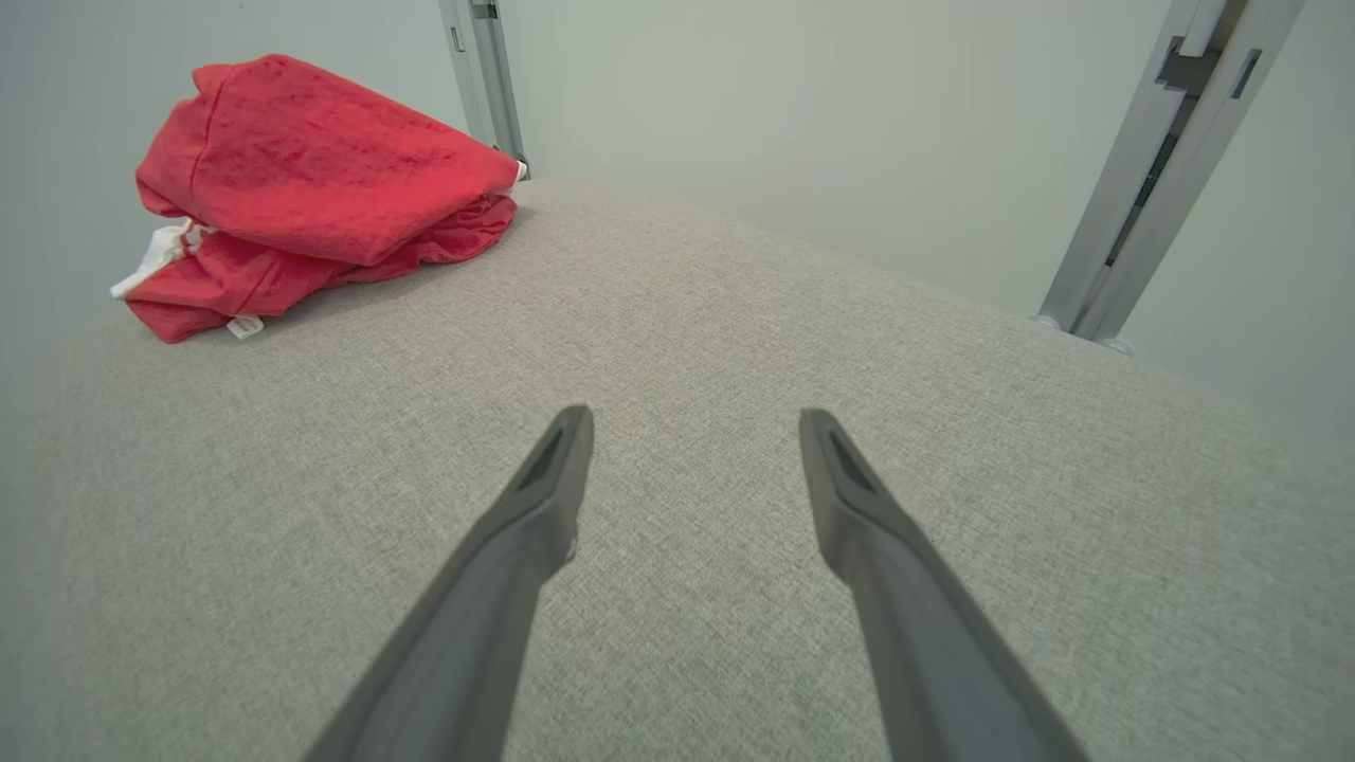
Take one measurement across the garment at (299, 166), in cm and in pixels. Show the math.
Physical span: about 13.0 cm
Endpoints: (270, 56), (332, 286)
Span in the image = sqrt((332 - 270)^2 + (286 - 56)^2) = 238 px
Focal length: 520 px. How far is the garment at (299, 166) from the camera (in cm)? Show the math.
Depth = focal length * physical span / span in the image = 520 * 13.0 / 238 = 28.4 cm
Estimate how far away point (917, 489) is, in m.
0.194
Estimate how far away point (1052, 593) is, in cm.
16.0
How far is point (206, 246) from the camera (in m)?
0.291
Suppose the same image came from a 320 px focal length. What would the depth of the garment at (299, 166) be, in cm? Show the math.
Depth = focal length * physical span / span in the image = 320 * 13.0 / 238 = 17.5 cm
